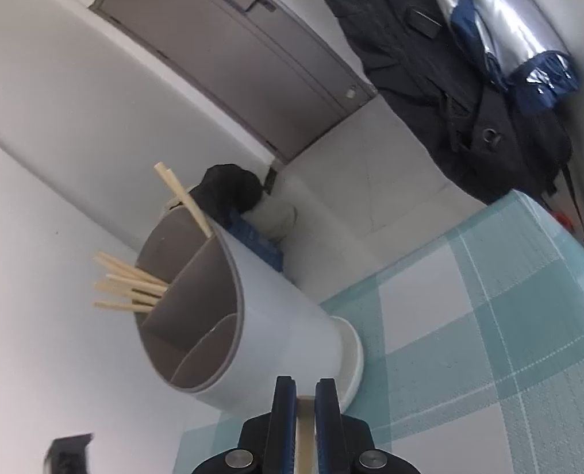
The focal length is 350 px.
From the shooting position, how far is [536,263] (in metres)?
0.19

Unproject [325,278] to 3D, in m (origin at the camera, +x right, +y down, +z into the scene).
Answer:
(0.115, 0.143, 1.206)

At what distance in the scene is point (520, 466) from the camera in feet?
0.39

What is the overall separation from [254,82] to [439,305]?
2383mm

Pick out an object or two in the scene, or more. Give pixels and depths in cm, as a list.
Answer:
- umbrella (487, 42): 22.2 cm

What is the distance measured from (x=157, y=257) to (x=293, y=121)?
7.696 ft

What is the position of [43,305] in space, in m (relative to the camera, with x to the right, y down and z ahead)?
(-0.813, 0.184, 0.932)

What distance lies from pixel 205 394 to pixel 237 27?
7.894 feet

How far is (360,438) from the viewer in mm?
79

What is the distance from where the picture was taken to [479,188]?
0.39m

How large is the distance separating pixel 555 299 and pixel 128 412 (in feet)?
3.82

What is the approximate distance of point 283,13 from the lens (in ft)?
6.44

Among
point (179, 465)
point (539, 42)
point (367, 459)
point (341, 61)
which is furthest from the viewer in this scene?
point (341, 61)

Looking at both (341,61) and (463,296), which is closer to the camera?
(463,296)

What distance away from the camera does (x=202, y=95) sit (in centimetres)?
234.4

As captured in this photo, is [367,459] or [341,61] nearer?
[367,459]

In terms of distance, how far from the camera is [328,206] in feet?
5.24

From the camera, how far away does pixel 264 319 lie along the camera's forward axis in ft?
0.68
